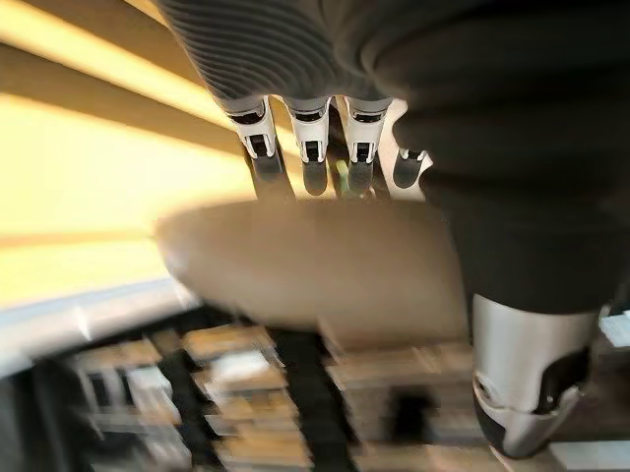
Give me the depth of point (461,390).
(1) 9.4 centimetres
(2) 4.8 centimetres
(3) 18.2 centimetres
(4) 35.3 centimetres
(3)
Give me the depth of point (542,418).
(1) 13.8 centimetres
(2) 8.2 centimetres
(2)
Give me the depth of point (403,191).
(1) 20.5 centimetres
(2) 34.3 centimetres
(1)
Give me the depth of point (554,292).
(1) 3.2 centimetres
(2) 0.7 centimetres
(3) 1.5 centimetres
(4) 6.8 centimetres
(4)
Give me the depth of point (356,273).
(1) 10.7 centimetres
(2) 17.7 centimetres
(1)
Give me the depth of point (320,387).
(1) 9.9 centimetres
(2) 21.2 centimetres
(2)
